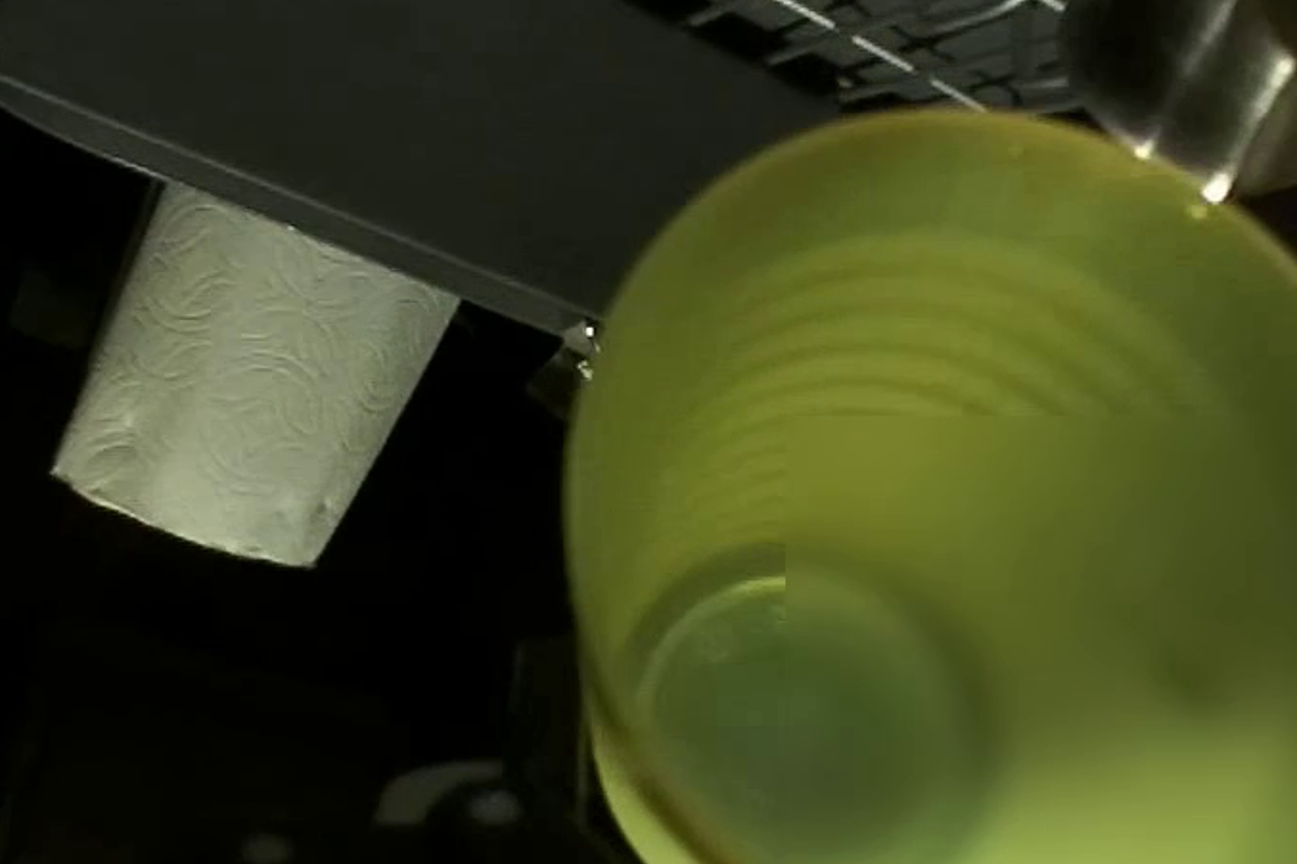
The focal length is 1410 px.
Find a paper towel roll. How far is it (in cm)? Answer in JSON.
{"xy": [250, 386], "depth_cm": 59.9}
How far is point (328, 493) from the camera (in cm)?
63.8
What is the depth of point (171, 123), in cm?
41.0
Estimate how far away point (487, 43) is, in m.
0.446
